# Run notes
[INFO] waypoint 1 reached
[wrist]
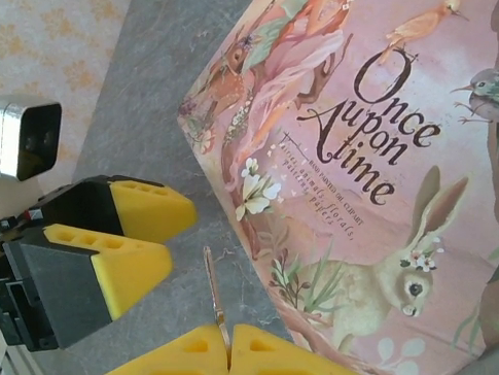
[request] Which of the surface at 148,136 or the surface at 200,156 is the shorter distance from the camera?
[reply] the surface at 200,156
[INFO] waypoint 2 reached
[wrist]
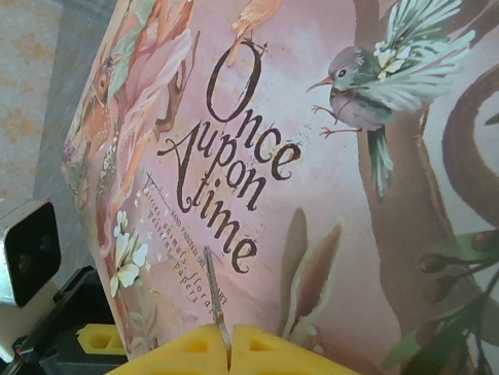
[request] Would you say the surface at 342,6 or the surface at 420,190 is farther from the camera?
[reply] the surface at 342,6
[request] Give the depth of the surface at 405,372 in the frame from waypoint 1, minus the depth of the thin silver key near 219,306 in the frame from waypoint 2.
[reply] 2.7 cm
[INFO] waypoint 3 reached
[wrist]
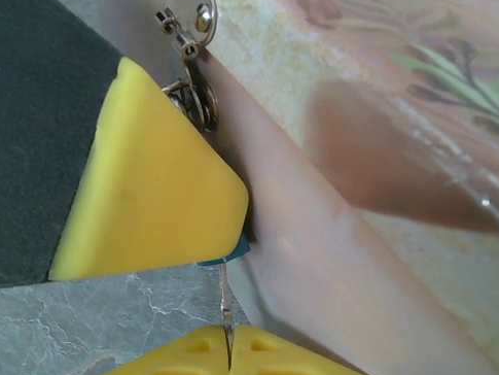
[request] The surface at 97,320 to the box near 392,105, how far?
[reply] 21.0 cm
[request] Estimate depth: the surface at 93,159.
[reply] 5.3 cm
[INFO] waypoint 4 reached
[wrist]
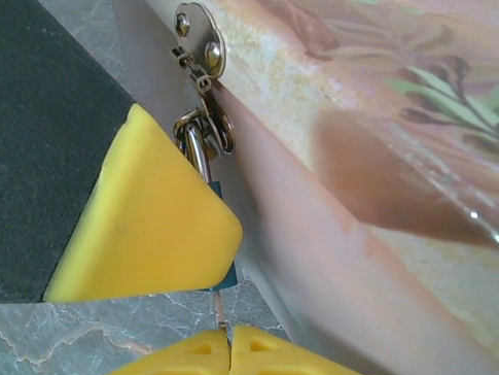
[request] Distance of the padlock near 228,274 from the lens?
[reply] 9.5 cm
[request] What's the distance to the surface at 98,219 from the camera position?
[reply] 6.7 cm
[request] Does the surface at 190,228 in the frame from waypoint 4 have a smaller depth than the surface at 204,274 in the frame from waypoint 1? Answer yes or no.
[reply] yes
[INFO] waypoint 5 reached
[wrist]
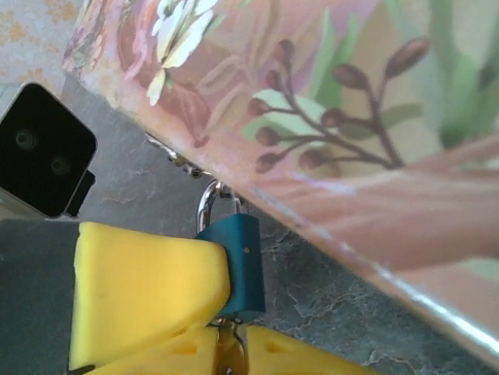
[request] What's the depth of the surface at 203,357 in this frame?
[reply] 7.4 cm
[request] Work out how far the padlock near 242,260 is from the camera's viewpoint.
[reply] 10.0 cm
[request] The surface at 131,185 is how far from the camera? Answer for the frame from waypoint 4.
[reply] 6.9 cm
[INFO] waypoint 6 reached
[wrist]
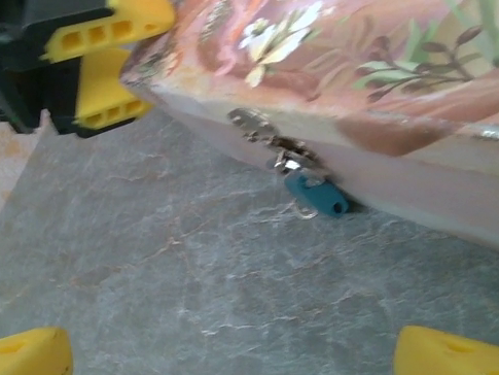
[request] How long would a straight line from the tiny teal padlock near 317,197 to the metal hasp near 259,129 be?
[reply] 5.2 cm
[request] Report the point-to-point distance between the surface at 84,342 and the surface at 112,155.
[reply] 18.4 cm
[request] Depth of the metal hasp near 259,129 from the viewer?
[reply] 13.5 cm
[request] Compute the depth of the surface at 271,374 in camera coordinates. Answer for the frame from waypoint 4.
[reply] 7.1 cm
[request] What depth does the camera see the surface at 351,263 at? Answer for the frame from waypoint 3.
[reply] 6.5 cm
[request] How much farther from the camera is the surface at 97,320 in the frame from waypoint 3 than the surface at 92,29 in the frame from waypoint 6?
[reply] 3.3 cm
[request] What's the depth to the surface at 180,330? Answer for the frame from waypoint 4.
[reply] 20.8 cm
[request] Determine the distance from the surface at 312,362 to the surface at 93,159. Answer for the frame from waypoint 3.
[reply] 5.2 cm
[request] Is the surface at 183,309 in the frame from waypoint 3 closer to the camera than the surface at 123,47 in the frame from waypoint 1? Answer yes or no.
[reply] yes
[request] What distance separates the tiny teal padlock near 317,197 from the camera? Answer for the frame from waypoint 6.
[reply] 17.3 cm
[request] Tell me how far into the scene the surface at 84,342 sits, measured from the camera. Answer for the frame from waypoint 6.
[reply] 27.9 cm
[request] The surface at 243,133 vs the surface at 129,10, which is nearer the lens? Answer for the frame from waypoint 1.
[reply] the surface at 243,133
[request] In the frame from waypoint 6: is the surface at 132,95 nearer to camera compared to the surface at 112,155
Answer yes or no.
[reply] yes
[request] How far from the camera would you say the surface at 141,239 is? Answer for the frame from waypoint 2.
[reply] 16.0 cm
